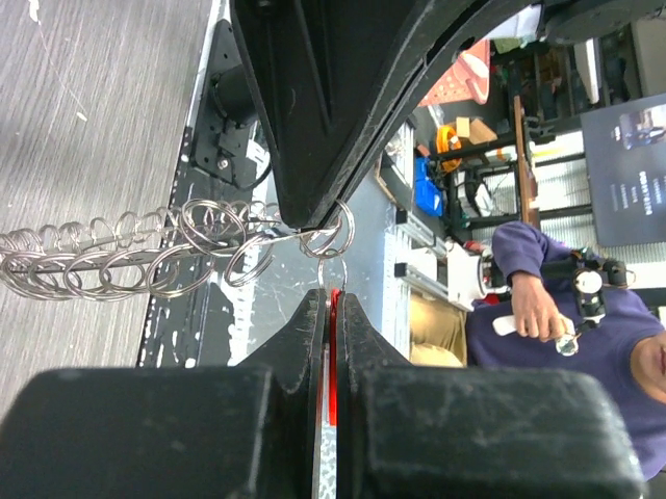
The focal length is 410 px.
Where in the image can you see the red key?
(333, 359)

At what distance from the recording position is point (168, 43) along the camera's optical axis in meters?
0.431

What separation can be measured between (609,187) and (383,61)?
13.240 ft

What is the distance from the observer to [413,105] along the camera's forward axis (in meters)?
0.136

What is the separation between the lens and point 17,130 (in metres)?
0.307

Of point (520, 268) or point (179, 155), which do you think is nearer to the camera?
point (179, 155)

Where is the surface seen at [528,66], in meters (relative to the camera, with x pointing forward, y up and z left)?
(4.645, 2.133, -2.241)

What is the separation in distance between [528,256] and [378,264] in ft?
1.408

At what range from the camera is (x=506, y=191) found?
3.857m

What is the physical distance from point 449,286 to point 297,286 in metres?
0.570

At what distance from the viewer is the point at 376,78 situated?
11.9 cm

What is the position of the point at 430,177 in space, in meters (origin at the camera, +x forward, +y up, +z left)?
(3.414, 0.620, -0.812)

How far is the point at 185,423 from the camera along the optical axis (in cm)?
3.2

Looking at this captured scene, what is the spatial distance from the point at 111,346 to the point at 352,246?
0.426m

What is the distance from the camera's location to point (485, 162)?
387.4cm

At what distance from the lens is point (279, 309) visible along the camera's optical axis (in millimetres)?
528

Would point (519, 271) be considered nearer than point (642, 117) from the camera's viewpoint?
Yes

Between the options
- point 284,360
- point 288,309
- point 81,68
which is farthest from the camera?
point 288,309
